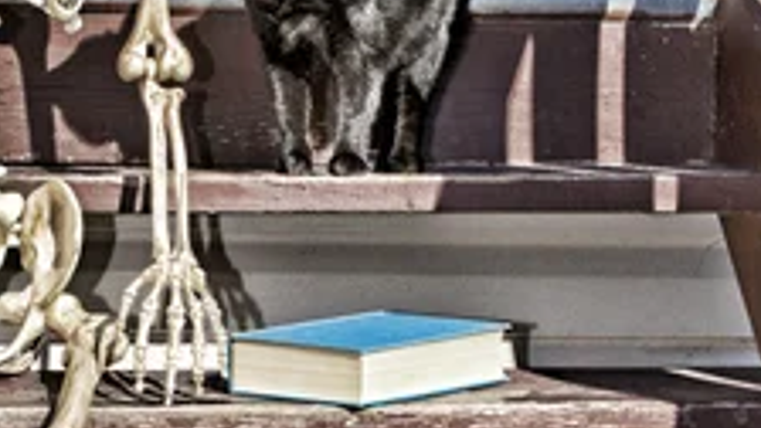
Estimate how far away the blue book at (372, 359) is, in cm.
179.0
